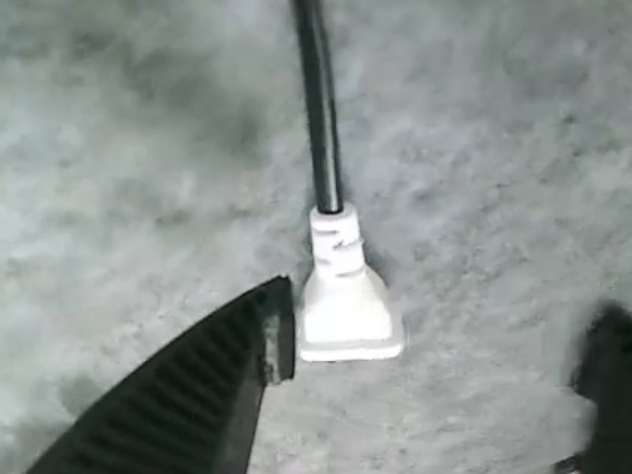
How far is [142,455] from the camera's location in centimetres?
9.0

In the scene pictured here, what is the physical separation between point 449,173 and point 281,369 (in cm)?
6.2

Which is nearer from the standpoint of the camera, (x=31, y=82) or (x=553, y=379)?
(x=31, y=82)

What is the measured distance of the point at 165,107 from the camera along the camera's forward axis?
129mm

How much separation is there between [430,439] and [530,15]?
0.162 m

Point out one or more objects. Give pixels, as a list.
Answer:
- black cord (307,31)
- white plug (344,302)

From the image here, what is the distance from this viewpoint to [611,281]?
0.193 meters

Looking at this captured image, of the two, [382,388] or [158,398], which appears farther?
[382,388]

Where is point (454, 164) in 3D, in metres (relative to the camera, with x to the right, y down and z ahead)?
(0.031, -0.016, 0.151)

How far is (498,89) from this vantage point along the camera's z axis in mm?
138

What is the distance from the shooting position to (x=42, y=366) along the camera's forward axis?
0.183m

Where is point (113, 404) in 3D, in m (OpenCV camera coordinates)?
(-0.028, 0.023, 0.096)

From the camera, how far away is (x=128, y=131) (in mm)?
131

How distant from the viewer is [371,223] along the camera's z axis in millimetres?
160

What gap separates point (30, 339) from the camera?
6.88 inches

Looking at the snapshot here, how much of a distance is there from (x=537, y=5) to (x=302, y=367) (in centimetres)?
12.0

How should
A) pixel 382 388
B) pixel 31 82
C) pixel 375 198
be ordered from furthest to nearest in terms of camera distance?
1. pixel 382 388
2. pixel 375 198
3. pixel 31 82

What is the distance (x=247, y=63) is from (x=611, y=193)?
98 millimetres
